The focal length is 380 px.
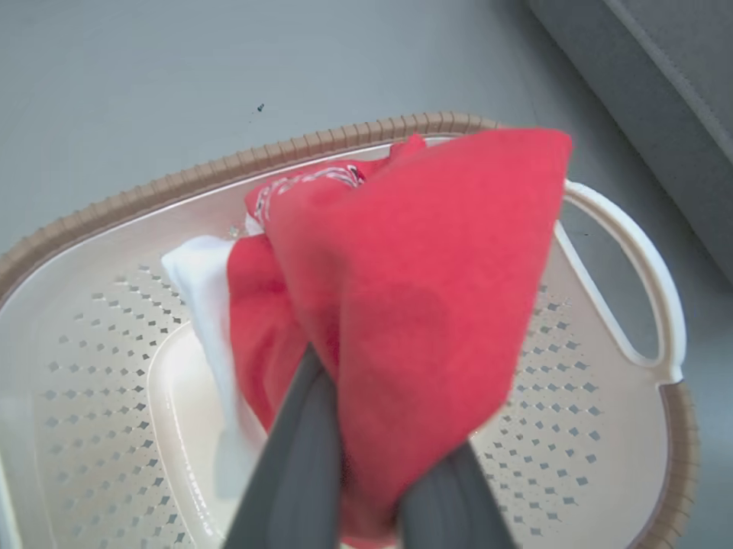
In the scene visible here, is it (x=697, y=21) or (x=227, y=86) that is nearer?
(x=697, y=21)

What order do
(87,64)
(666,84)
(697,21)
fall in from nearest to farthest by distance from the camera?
(697,21) → (666,84) → (87,64)

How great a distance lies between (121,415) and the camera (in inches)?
9.04

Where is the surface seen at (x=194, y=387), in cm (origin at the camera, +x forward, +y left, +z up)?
(27.5, 12.5, -8.3)

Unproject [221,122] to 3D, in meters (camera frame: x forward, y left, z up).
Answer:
(0.346, 0.136, 0.143)

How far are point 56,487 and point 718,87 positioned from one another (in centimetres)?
46.5

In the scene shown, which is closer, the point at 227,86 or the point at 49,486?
the point at 49,486

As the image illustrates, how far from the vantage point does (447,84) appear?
1.285 ft

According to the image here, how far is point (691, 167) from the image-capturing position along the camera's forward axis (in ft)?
0.967

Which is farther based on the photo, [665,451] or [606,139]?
[606,139]

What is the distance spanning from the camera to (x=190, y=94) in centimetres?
34.9

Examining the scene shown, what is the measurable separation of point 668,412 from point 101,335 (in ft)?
0.956

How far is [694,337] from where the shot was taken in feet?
1.139

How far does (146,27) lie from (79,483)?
0.405 m

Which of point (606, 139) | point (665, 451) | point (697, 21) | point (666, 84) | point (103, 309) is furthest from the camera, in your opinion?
point (606, 139)

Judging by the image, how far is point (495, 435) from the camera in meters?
0.267

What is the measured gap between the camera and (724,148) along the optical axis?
25.9 cm

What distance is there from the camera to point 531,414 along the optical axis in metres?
0.249

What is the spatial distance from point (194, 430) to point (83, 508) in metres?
0.089

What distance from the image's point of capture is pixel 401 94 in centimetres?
38.0

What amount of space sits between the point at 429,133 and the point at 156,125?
10.89 inches

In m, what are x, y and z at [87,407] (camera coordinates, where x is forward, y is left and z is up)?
(0.203, 0.151, -0.072)

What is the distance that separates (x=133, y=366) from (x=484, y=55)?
1.490ft
